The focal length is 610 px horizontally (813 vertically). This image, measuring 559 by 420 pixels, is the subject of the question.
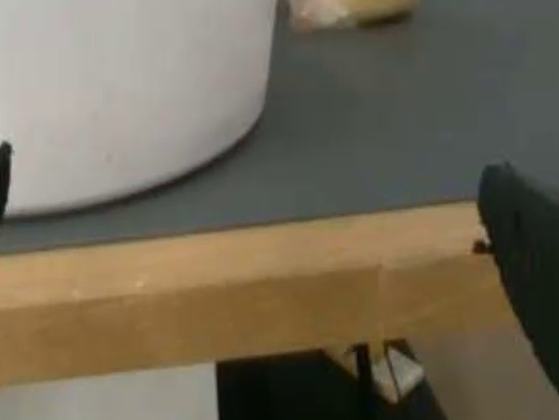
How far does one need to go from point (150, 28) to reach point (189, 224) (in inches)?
2.08

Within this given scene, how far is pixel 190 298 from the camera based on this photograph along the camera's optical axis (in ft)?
0.623

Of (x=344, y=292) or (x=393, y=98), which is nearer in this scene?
(x=344, y=292)

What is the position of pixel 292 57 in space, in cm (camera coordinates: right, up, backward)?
(0.6, 7.0, -37.3)

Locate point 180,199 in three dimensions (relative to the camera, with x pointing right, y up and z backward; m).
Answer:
(-0.038, 0.003, -0.228)

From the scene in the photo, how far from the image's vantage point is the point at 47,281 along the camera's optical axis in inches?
7.44

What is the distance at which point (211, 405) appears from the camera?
1045mm

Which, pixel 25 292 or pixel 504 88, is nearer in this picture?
pixel 25 292

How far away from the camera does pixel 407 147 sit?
261 millimetres

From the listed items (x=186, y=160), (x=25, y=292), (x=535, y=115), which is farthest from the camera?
(x=535, y=115)

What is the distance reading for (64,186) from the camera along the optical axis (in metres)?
0.209

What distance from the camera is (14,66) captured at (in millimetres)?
186

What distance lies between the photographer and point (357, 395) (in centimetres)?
129.5

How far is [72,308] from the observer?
18.4 cm

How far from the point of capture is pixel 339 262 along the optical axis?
197mm

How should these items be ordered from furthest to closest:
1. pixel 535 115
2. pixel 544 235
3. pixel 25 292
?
pixel 535 115 > pixel 25 292 > pixel 544 235

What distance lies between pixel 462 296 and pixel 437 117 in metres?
0.098

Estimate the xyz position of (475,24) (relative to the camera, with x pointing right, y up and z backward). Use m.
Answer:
(0.126, 0.092, -0.417)

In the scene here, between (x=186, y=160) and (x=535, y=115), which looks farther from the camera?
(x=535, y=115)

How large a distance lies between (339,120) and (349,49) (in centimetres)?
10.2

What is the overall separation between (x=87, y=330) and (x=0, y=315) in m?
0.027
